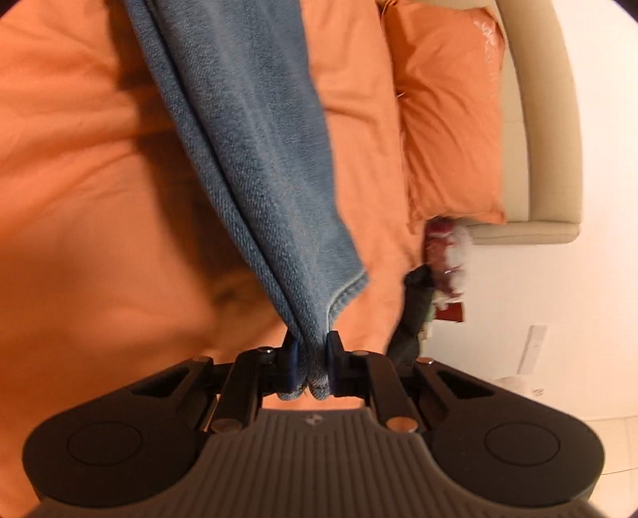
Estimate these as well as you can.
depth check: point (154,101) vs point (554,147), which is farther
It would be point (554,147).
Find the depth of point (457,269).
73 cm from the camera.
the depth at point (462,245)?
Somewhere near 80 cm.
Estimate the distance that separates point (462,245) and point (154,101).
Close to 85 cm.
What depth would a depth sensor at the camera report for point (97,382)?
Roughly 11 cm.
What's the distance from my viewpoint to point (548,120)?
Estimated at 66 cm.
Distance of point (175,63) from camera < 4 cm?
nope
